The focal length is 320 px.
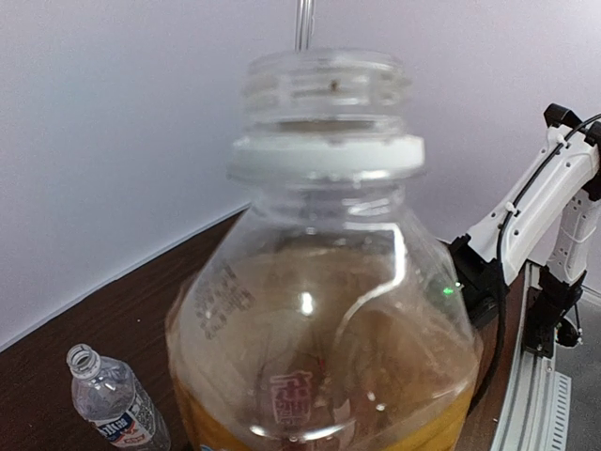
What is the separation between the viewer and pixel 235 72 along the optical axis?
2.152 ft

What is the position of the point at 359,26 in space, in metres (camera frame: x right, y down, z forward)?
(0.129, -0.532, 0.680)

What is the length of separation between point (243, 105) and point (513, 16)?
0.659 meters

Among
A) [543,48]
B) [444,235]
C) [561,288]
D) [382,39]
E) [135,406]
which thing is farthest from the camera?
[444,235]

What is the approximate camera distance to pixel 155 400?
0.364 metres

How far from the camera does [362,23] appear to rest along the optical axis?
67.2 centimetres

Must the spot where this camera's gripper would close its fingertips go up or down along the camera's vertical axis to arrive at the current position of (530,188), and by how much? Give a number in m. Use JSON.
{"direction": "up", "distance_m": 0.100}

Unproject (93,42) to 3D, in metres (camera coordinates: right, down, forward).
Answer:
(-0.363, -0.324, 0.379)

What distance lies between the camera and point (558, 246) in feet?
1.297

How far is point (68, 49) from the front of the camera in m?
0.348

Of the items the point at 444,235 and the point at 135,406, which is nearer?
the point at 135,406

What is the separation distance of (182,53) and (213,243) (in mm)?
418

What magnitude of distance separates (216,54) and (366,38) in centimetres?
37.4

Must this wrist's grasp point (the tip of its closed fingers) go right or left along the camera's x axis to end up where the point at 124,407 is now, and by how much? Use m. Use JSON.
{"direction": "left", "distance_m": 0.170}

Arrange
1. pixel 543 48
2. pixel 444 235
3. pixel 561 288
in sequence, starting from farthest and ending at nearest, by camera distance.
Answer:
pixel 444 235, pixel 543 48, pixel 561 288

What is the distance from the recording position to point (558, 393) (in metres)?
0.367

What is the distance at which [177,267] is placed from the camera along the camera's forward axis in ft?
1.993

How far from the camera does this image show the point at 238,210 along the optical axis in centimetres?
81.9

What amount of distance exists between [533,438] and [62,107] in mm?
894

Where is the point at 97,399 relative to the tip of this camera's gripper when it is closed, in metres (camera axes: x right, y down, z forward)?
(-0.188, 0.093, 0.117)

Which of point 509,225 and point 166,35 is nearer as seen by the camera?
point 509,225

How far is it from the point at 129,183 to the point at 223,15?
415 millimetres

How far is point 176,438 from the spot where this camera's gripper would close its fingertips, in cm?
35.3

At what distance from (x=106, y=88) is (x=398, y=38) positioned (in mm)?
643

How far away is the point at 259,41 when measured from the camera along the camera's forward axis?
26.47 inches

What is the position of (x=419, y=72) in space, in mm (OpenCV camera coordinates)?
(262, -384, 650)

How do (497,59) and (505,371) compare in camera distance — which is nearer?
(505,371)
